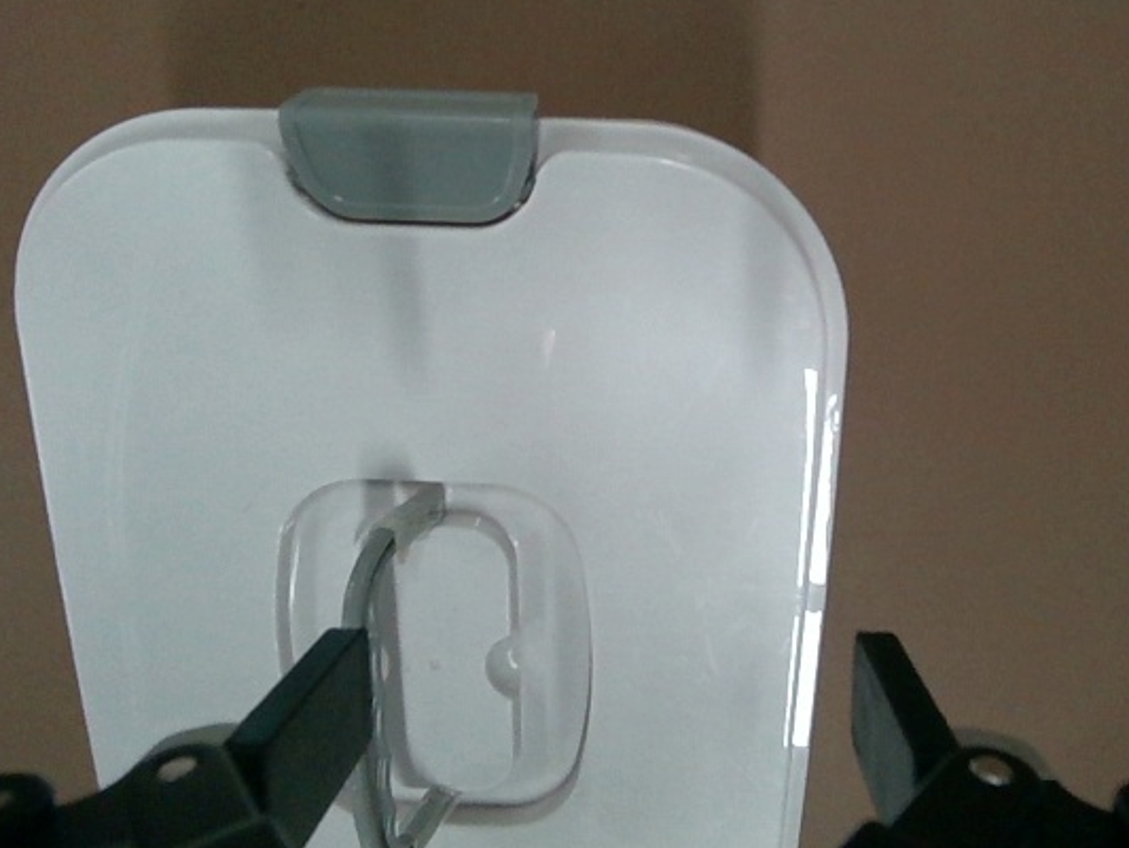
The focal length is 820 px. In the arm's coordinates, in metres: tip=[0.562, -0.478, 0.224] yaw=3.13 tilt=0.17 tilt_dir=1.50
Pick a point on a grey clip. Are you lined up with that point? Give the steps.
Grey clip: at (409, 151)
Spot straight below the gripper: (630, 508)
Gap right in the image ~ -0.052 m
Gap up in the image ~ 0.102 m
Image right, in the arm's axes = (cos(yaw), sin(yaw)) = (cos(3.13), sin(3.13)) = (-1.000, 0.012)
Image up, in the arm's axes = (-sin(yaw), cos(yaw)) = (-0.012, -1.000)
Move = gap right * image right + gap up * image up = -0.052 * (-1.000, 0.012) + 0.102 * (-0.012, -1.000) = (0.051, -0.103) m
Target = tip + move = (0.562, -0.478) + (0.051, -0.103) = (0.613, -0.581) m
Length of the move = sqrt(0.051**2 + (-0.103)**2) = 0.115 m
Lined up (within 0.02 m)? 0.115 >= 0.02, so no
